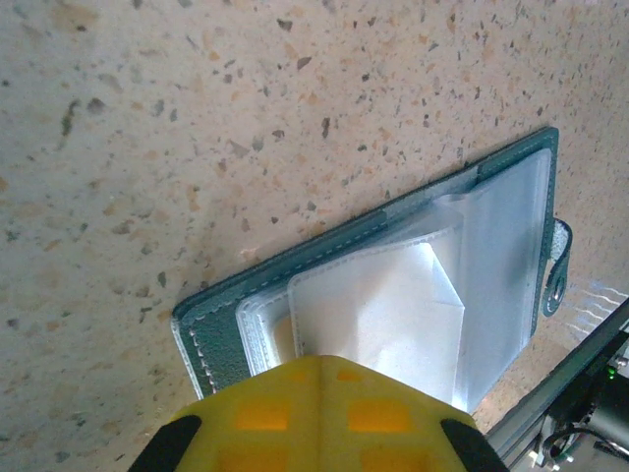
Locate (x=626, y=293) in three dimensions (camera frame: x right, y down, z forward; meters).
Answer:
(0.315, 0.059, 0.382)

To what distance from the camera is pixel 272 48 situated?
0.231 ft

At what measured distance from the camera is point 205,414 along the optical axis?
66mm

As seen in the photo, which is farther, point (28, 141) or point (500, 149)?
point (500, 149)

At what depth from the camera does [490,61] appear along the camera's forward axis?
11.3 cm

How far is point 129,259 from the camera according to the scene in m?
0.07

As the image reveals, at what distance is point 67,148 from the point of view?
0.06 meters

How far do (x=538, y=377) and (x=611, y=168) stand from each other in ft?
0.49

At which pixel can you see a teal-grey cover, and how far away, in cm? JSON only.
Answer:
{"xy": [211, 334], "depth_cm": 7.9}

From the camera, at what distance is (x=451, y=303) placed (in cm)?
12.9

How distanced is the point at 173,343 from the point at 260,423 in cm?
2.4

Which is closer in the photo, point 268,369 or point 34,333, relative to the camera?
point 34,333

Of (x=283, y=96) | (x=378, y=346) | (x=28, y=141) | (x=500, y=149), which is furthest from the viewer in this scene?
(x=500, y=149)

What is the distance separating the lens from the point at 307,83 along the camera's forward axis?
7.7cm

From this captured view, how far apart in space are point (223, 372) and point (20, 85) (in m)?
0.06

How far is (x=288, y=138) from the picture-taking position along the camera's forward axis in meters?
0.08

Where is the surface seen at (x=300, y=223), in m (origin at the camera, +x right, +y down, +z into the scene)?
(-0.003, -0.003, 0.088)

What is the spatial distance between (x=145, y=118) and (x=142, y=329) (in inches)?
1.52
